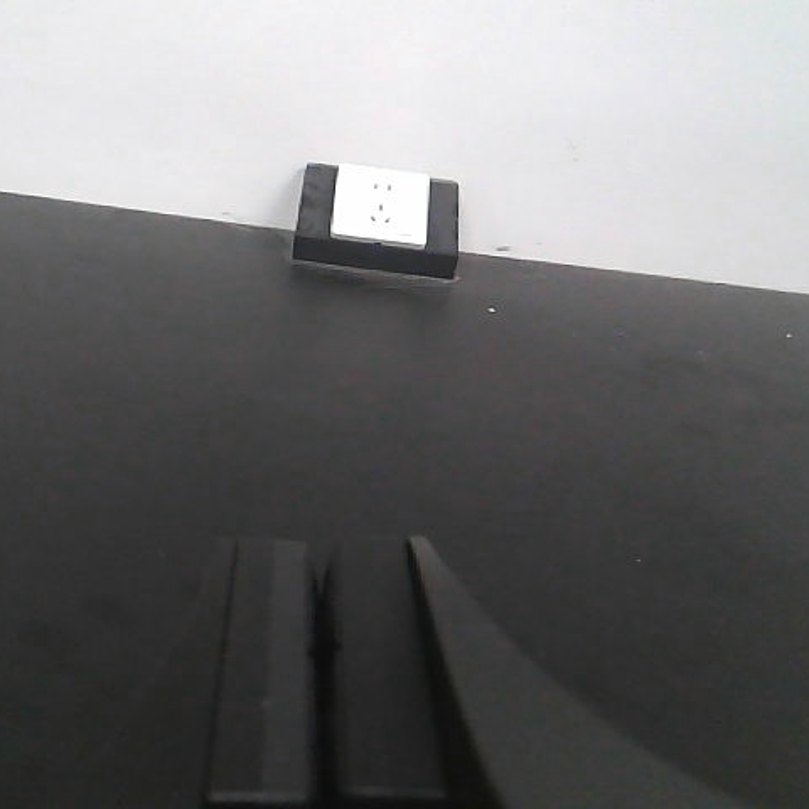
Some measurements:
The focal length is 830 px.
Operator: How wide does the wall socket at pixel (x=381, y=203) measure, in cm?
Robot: 8.7
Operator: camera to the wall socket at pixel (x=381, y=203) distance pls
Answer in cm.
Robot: 76.9
